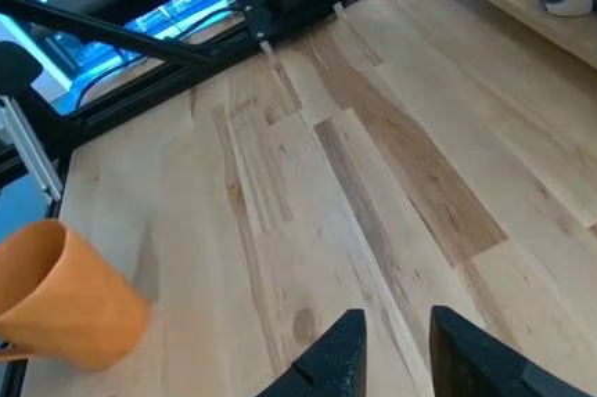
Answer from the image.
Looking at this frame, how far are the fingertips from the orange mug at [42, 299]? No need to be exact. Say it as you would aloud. Eleven inches
